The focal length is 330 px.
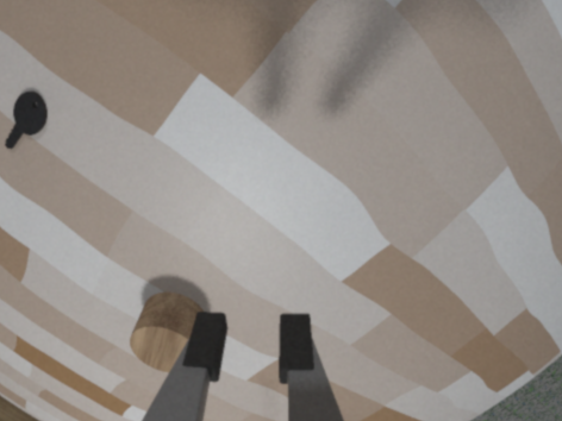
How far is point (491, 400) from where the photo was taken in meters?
0.287

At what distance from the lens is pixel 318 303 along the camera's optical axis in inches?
8.10

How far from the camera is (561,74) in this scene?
0.136 metres

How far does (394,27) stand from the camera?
0.134 meters

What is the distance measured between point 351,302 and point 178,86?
16.5 centimetres

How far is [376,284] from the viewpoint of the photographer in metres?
0.200

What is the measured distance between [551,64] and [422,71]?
9.2cm

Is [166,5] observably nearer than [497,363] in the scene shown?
Yes

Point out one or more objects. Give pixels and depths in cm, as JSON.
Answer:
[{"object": "cylinder", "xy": [163, 330], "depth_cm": 17.3}, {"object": "key", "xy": [27, 117], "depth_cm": 14.4}]

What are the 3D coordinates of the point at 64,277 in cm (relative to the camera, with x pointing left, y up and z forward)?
(15.4, -4.6, 19.7)

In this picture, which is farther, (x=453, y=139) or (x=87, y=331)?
(x=87, y=331)

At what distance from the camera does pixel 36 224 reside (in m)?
0.178

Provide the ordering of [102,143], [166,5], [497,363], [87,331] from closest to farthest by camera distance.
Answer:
[166,5], [102,143], [87,331], [497,363]

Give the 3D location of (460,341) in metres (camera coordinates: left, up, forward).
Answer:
(-0.149, -0.108, 0.231)

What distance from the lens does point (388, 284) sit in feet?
0.656

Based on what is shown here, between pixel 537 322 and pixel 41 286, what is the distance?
16.77 inches

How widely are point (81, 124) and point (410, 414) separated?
1.249 ft

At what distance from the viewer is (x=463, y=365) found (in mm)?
247
